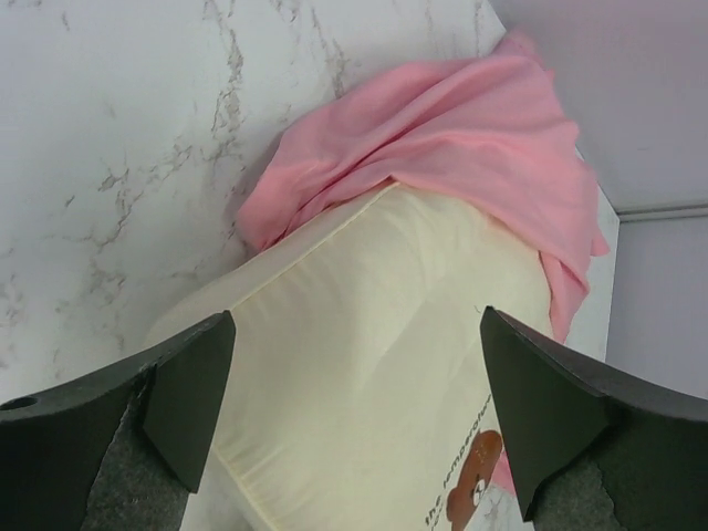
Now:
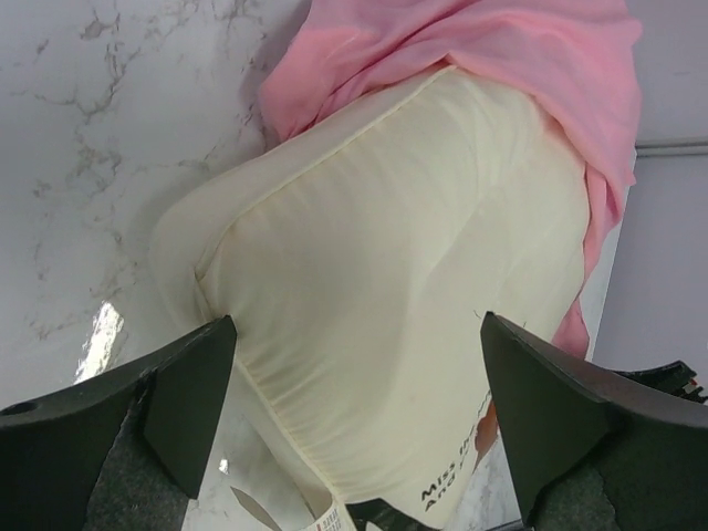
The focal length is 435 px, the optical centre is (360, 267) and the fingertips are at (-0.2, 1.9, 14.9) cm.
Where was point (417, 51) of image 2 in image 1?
[368, 171]
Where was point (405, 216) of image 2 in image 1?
[353, 312]
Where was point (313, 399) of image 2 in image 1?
[277, 473]
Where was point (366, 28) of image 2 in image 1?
[326, 156]
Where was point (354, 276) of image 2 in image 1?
[308, 365]
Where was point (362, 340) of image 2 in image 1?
[319, 418]
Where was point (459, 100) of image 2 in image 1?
[401, 211]
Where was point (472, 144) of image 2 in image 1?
[415, 246]
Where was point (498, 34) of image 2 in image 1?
[437, 152]
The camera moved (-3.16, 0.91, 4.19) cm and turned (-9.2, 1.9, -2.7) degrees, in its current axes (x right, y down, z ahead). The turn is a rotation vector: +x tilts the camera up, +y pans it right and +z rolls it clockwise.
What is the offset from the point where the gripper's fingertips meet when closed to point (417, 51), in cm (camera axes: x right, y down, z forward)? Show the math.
Match in image 1: (368, 171)
Lens distortion: small
Without the rotation = (368, 171) rotated by (9.2, -1.9, 2.7) degrees = (360, 95)
Parallax in x = 360 - 417 = -57 px
Pixels from centre = 360 - 360 = 0 px
Depth = (focal length * move right - pixels from centre * move ahead) / parallax = (435 * (-3.16) - 0 * 4.19) / (-57) = (-1374.6 - 0) / (-57) = -1374.6 / (-57) = 24.1 cm
Right of the camera = (x - centre x) * depth / focal length = (417 - 360) * 24.1 / 435 = 3.2 cm
Down from the camera = (y - centre y) * depth / focal length = (51 - 267) * 24.1 / 435 = -12.0 cm
Offset = (right, down, depth) - fingertips = (3.2, -12.0, 24.1) - (-0.2, 1.9, 14.9) = (3.4, -13.9, 9.2) cm
Would the fingertips close on that exact spot? no
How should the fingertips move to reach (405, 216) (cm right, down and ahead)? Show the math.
Match in image 1: (353, 312)
Lens distortion: small
Without the rotation = (353, 312) rotated by (9.2, -1.9, 2.7) degrees = (338, 241)
Parallax in x = 338 - 405 = -67 px
Pixels from centre = 338 - 360 = -22 px
Depth = (focal length * move right - pixels from centre * move ahead) / parallax = (435 * (-3.16) - (-22) * 4.19) / (-67) = (-1374.6 - (-92.18)) / (-67) = -1282.42 / (-67) = 19.1 cm
Right of the camera = (x - centre x) * depth / focal length = (405 - 360) * 19.1 / 435 = 2.0 cm
Down from the camera = (y - centre y) * depth / focal length = (216 - 267) * 19.1 / 435 = -2.2 cm
Offset = (right, down, depth) - fingertips = (2.0, -2.2, 19.1) - (-0.2, 1.9, 14.9) = (2.2, -4.1, 4.2) cm
Would the fingertips close on that exact spot? no
